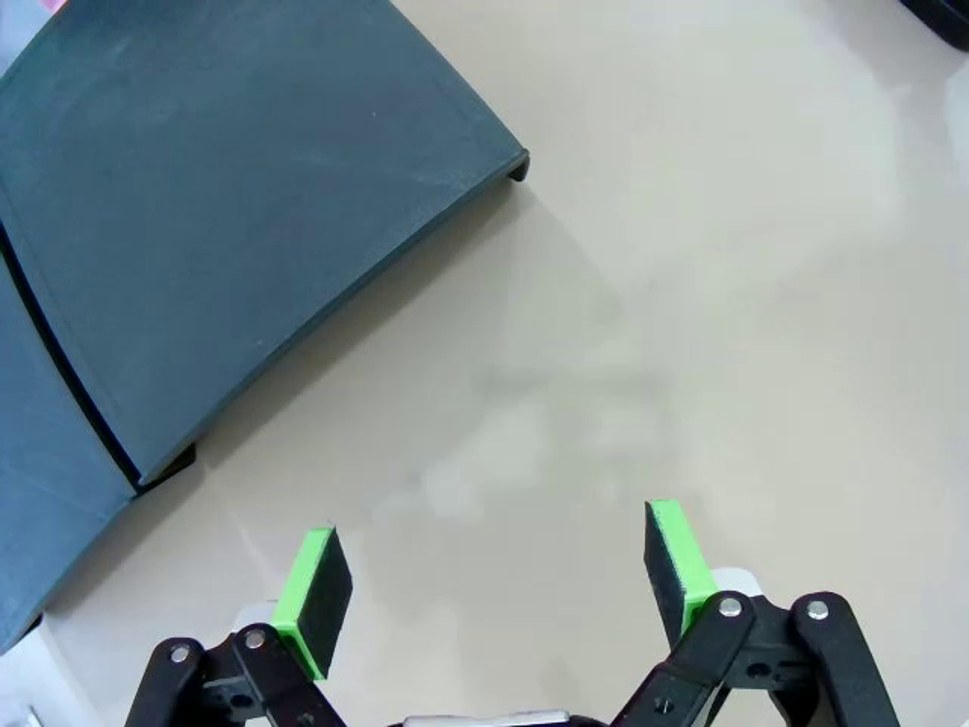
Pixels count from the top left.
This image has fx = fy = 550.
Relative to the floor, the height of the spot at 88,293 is 81 millimeters.
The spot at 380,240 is 63 millimeters above the floor.
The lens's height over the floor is 244 millimeters.
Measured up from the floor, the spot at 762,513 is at 0 millimeters.
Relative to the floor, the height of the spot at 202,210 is 77 millimeters.
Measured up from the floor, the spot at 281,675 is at 164 millimeters.
